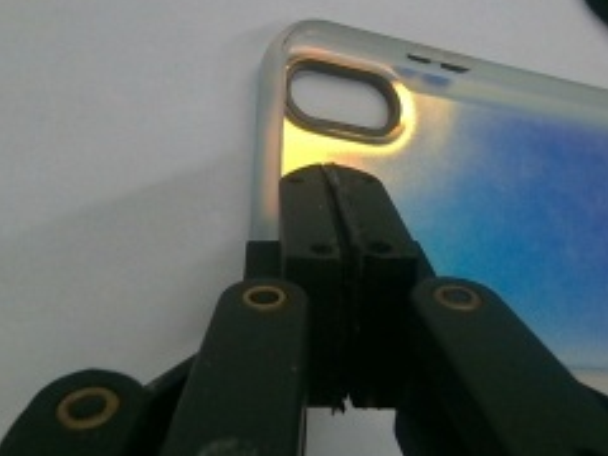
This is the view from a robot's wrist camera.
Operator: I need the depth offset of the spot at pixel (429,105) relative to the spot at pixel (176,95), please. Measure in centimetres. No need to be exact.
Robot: about 2cm
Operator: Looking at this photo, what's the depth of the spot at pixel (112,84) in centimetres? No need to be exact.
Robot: about 11cm
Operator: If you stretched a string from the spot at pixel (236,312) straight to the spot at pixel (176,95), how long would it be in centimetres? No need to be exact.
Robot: about 6cm
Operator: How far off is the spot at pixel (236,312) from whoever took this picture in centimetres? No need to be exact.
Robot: about 7cm
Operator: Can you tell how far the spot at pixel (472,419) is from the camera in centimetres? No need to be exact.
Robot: about 6cm
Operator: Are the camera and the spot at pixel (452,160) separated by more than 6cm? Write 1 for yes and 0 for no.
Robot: 1
